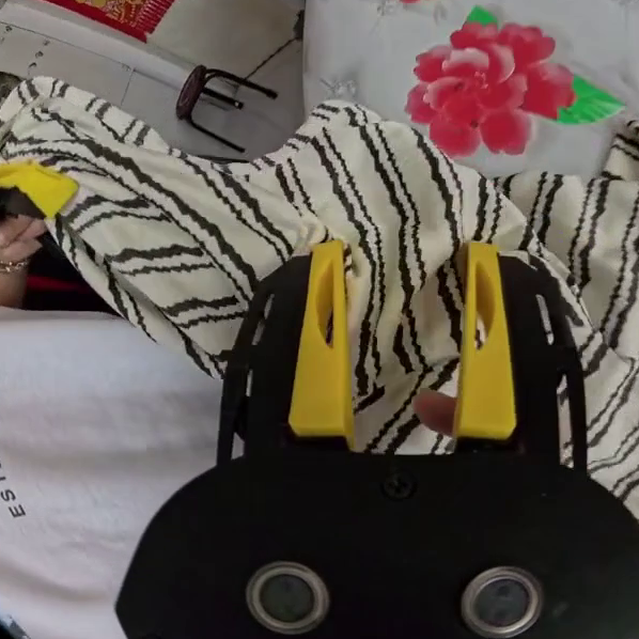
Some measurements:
How much distance separates the camera from pixel 399,111?
22.7 cm.

Tell me the distance between the camera and pixel 464,503.
4.5 cm.

How far does pixel 326,90 lie from the point of view of this shot?
30.6 cm.

Out of pixel 332,408 and pixel 469,476, which is closer in?
Pixel 469,476.

how far pixel 469,476 from pixel 326,90
40.5 cm.

Pixel 332,408 is how far from pixel 399,111?
27.1 cm.

Guess how far pixel 500,367 is from the lens.
6.6 cm.

Compute the depth of pixel 310,360 in camera coordinates.
8.0 cm.

